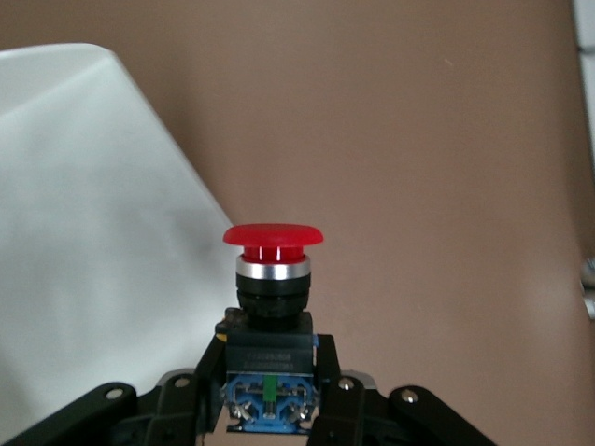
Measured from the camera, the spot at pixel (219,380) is 0.136 metres away.
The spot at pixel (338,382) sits 0.117 metres from the camera.
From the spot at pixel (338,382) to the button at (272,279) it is 0.044 metres.
